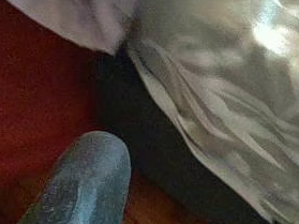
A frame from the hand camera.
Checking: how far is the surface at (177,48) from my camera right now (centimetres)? 46.1 cm.
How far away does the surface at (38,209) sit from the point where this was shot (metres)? 0.069 m.
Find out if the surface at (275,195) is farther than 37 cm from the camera Yes.
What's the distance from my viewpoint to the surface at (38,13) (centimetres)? 48.5 cm.
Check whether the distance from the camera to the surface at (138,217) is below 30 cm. No.
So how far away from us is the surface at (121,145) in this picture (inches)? 3.9 in.
